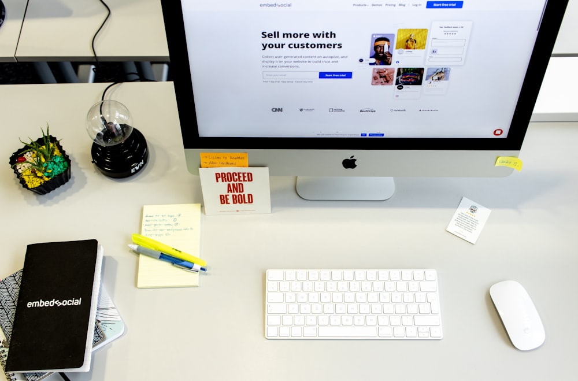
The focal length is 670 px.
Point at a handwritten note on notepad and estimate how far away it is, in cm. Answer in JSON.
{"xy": [173, 236], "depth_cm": 116.4}
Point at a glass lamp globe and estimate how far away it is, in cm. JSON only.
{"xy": [115, 140], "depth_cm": 122.7}
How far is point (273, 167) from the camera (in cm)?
112.6
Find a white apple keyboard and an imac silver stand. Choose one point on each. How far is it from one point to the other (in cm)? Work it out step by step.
White apple keyboard: at (353, 304), depth ~ 108.5 cm
Imac silver stand: at (345, 188), depth ~ 122.4 cm
Offset in the image plane ~ 18.9 cm
Depth offset = 122.4 - 108.5 = 13.9 cm
Straight-line distance = sqrt(offset in the image plane**2 + depth offset**2) = sqrt(18.9**2 + 13.9**2) = 23.5 cm
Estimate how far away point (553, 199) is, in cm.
121.6
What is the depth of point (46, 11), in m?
1.50
